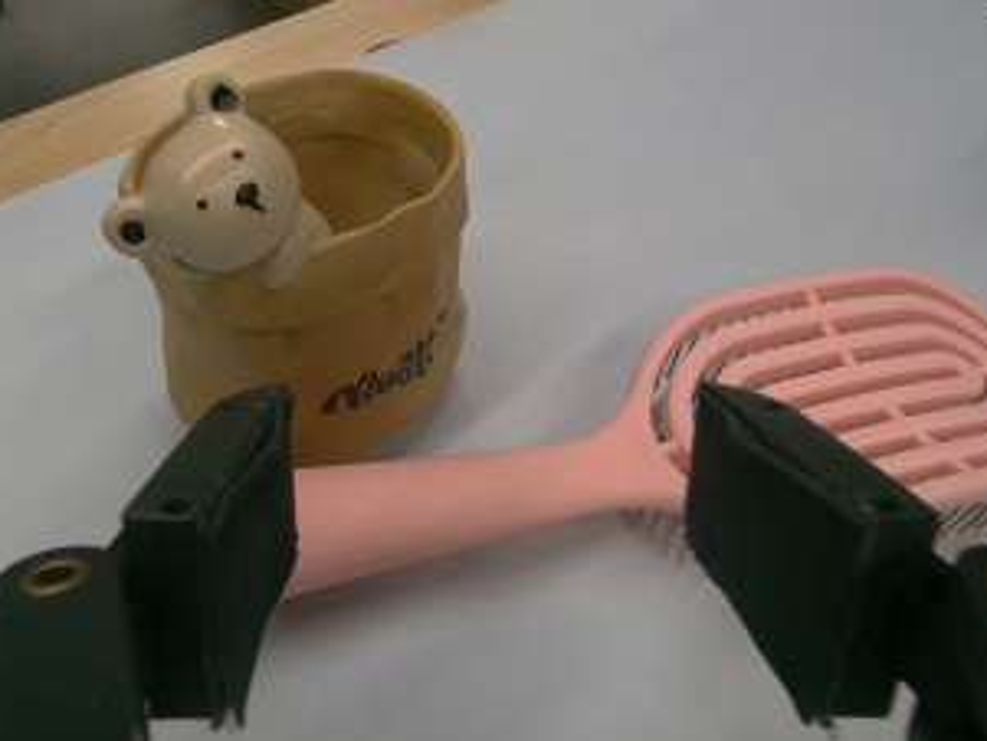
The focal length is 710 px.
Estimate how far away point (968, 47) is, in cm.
34.2
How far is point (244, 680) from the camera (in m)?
0.08
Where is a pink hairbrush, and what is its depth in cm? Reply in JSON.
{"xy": [867, 345], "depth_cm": 18.2}
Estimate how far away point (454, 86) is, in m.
0.32
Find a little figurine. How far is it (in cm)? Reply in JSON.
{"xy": [218, 211], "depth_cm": 11.9}
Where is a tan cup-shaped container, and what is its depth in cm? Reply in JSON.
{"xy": [349, 336], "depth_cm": 15.9}
